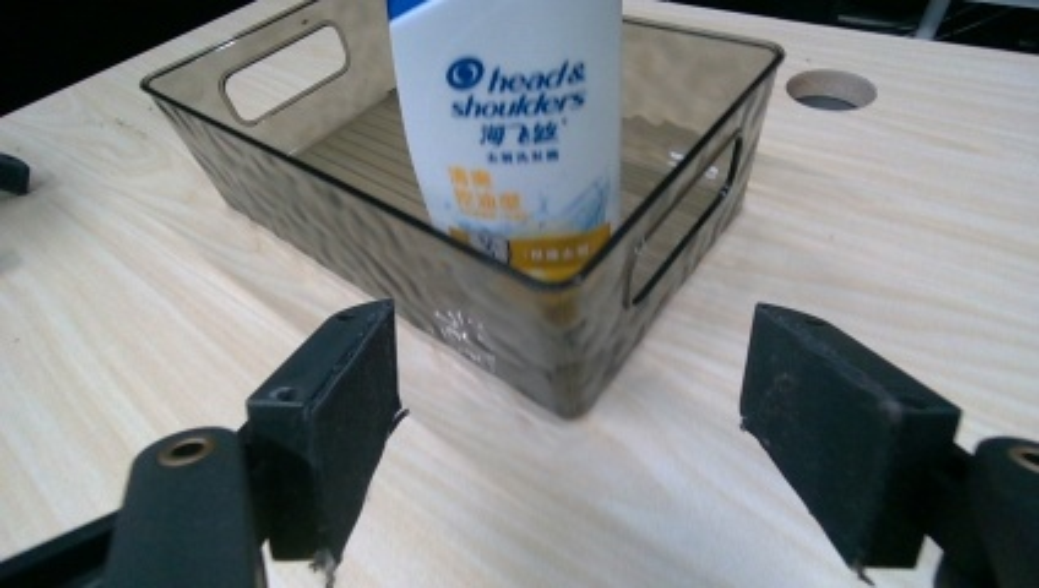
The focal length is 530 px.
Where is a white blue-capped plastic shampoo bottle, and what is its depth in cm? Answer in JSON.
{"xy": [506, 64], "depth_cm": 12.0}
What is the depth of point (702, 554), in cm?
16.5
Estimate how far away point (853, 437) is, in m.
0.072
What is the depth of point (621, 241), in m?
0.151
